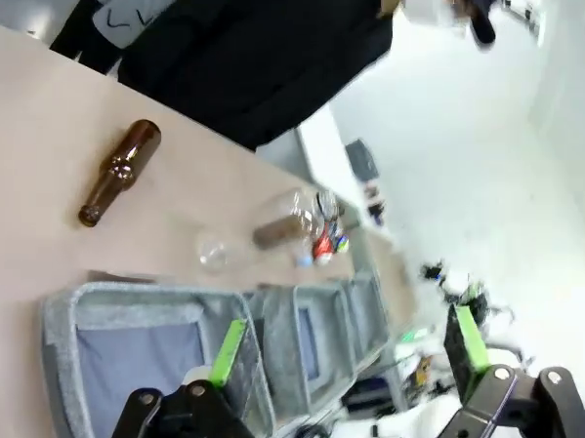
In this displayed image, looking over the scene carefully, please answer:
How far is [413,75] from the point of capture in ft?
8.456

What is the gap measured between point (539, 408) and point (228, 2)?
0.699m

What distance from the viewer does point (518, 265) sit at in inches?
117.69

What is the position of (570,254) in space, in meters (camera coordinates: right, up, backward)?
(2.728, -0.323, -2.691)

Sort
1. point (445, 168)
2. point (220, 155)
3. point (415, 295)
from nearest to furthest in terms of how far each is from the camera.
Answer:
point (220, 155) → point (415, 295) → point (445, 168)

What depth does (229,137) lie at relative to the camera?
81.6 centimetres

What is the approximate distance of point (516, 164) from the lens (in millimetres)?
3142

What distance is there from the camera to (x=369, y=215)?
222.4 cm

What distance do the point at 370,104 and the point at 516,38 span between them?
55.56 inches

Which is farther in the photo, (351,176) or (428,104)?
(428,104)

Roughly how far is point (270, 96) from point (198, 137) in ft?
0.634

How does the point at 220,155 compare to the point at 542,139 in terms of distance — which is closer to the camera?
the point at 220,155

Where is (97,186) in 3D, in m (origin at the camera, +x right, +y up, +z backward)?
(-0.235, 0.040, -0.381)

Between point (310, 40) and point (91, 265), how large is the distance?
57.0 centimetres

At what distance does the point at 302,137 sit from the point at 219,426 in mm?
1298

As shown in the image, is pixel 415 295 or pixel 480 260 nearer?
pixel 415 295

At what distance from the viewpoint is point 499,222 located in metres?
3.171

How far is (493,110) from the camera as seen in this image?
3.026 metres

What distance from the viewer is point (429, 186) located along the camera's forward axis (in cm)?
364.7

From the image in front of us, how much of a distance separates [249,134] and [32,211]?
58.2 cm

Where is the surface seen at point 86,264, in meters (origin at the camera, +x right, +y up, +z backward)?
(-0.241, -0.053, -0.364)

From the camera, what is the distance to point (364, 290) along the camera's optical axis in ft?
3.599

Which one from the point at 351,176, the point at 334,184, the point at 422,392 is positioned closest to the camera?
the point at 334,184
